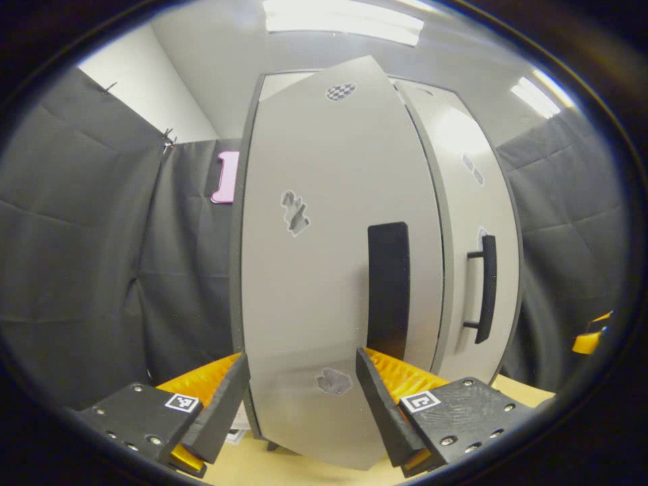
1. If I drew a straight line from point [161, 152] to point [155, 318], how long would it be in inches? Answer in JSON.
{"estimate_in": 41.9}
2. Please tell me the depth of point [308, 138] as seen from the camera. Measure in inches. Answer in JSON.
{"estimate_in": 10.5}
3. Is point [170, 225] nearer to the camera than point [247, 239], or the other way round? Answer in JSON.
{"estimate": "point [247, 239]"}
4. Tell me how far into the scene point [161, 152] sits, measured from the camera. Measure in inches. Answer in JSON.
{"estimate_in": 35.7}
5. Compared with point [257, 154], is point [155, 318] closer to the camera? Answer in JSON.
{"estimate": false}
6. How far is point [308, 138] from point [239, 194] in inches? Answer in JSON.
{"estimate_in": 6.3}
